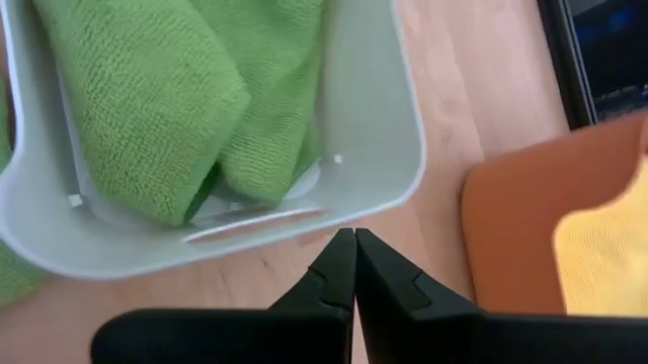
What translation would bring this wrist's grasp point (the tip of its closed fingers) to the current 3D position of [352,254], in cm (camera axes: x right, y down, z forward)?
(-0.4, 0.0, -2.5)

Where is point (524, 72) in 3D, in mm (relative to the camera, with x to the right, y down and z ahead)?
(204, -114, 332)

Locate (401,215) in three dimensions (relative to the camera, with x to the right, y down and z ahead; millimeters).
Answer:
(54, 23, 235)

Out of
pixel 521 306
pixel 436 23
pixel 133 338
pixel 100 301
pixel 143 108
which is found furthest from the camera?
pixel 436 23

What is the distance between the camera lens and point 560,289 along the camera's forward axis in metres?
0.19

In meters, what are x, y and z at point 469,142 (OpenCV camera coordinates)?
(0.123, -0.035, 0.279)

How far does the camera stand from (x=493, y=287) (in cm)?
23.4

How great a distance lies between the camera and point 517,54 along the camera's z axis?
1.079 feet

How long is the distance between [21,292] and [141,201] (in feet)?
0.17

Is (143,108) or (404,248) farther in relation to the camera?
(404,248)

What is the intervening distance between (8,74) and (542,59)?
17.10 inches

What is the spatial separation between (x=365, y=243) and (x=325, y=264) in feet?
0.06

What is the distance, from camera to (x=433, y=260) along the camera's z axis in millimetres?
246

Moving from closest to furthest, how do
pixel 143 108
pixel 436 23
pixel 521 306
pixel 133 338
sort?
pixel 133 338 < pixel 143 108 < pixel 521 306 < pixel 436 23

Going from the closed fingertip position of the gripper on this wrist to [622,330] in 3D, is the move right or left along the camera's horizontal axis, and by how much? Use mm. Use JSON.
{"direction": "right", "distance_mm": 21}

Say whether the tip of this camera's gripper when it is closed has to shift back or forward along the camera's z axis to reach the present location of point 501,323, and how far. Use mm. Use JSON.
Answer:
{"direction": "back", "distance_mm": 74}

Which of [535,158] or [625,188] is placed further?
[535,158]

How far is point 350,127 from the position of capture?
17.2cm

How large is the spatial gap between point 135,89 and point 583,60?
1.469 ft

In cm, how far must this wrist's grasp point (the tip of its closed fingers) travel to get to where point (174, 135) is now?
7.8

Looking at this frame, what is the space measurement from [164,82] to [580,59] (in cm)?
42.1

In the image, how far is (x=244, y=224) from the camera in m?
0.17

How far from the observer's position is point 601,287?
219 millimetres

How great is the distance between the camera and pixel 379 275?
0.07 m

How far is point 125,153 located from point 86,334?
86mm

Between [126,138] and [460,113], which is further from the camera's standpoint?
[460,113]

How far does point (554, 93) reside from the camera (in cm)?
35.8
